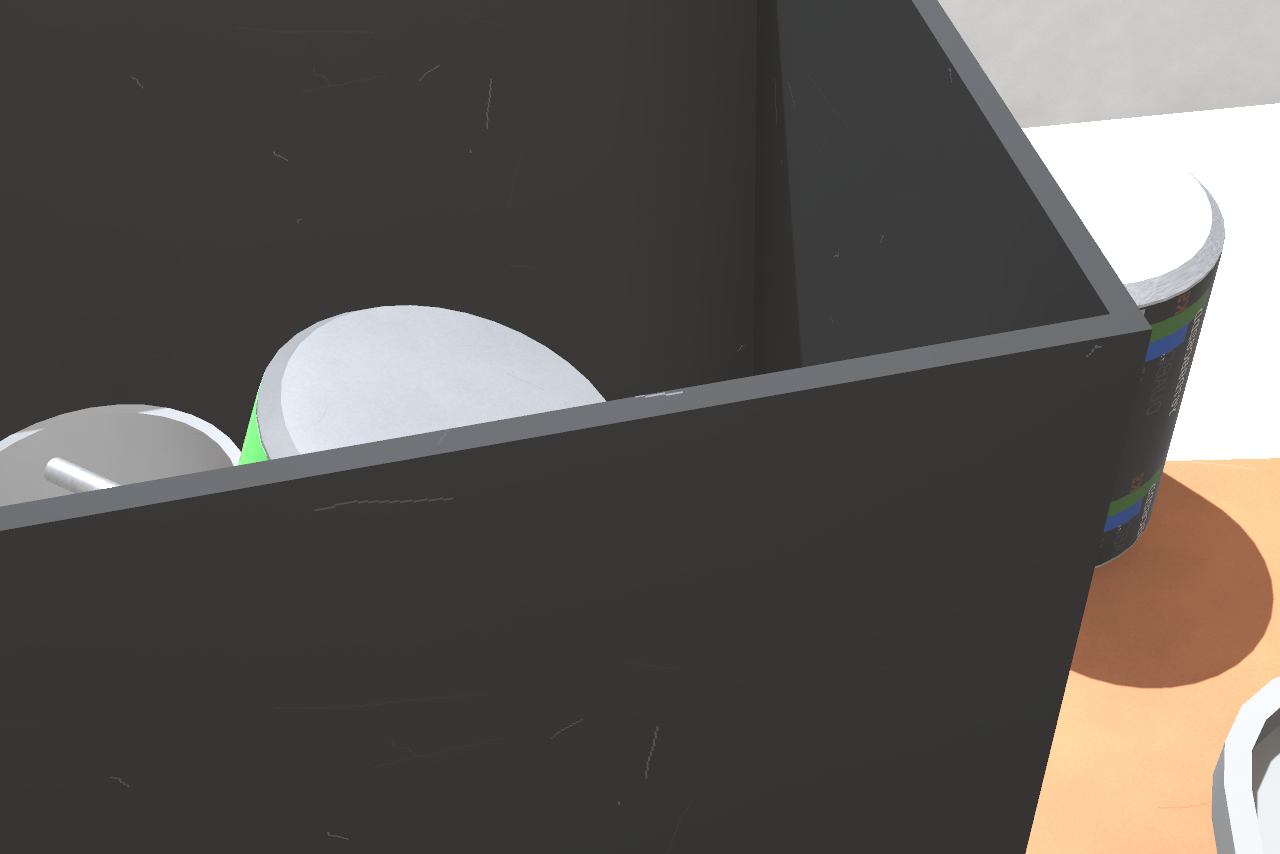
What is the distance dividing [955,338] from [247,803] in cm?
14.6

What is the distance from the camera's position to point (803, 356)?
419 mm

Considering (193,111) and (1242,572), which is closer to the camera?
(193,111)

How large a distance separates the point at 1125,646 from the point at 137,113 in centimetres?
29.7

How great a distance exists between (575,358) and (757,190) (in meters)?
0.074

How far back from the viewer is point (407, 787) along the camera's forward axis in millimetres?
262

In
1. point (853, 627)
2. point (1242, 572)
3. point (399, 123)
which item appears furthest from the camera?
point (1242, 572)

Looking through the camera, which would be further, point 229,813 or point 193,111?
point 193,111

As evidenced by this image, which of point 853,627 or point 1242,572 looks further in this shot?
point 1242,572

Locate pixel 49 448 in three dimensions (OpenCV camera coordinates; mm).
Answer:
(-144, 5, 397)

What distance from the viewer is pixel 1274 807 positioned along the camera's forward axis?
41.4 cm

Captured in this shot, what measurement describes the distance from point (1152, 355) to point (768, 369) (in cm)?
10.8

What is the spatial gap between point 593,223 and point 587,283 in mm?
21

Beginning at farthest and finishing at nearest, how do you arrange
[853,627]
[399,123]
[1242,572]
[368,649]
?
[1242,572]
[399,123]
[853,627]
[368,649]

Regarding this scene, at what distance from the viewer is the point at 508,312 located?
0.454 metres

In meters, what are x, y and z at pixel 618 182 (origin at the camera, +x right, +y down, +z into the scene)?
(-0.006, -0.065, 0.431)

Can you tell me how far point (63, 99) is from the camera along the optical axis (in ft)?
1.251

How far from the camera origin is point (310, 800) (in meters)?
0.259

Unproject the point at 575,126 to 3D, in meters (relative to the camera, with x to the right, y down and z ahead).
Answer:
(-0.016, -0.077, 0.416)

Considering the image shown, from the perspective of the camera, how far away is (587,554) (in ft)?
0.759

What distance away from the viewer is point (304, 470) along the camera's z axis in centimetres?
21.0

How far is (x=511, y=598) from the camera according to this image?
0.770 feet

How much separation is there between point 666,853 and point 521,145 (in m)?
0.197
